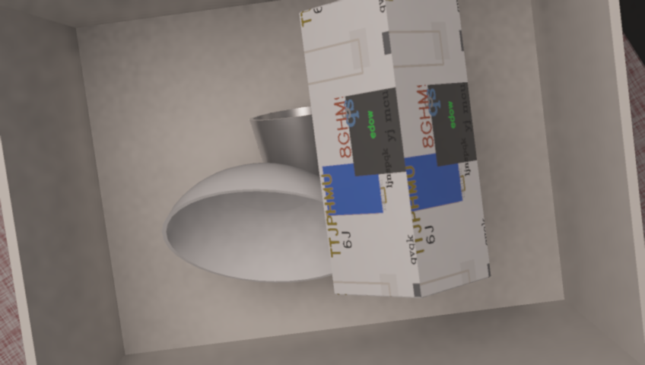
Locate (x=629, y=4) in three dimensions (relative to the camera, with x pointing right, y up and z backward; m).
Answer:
(0.501, 0.290, -1.516)

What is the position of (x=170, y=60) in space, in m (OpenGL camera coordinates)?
(-0.130, 0.105, -0.796)

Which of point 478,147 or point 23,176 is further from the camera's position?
point 478,147

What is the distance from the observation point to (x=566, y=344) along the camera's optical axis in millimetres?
671

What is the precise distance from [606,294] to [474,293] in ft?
0.52

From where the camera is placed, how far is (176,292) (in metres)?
0.81

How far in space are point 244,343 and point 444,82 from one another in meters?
0.33

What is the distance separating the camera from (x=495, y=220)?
2.635 ft

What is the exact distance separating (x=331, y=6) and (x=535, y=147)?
29.1 cm

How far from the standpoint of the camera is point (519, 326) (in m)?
0.74

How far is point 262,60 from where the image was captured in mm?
795

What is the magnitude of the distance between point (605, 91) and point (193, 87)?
0.35m

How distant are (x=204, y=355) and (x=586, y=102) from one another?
1.215ft

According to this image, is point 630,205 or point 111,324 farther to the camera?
point 111,324

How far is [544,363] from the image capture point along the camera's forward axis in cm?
63.4

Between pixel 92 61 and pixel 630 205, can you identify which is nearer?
pixel 630 205

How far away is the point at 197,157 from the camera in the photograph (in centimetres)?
80.3

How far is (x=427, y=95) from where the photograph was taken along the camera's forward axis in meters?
0.57

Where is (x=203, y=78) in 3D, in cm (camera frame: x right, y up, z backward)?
(-10.2, 8.9, -79.7)

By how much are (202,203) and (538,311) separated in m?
0.30

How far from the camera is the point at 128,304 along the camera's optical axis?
0.81 metres
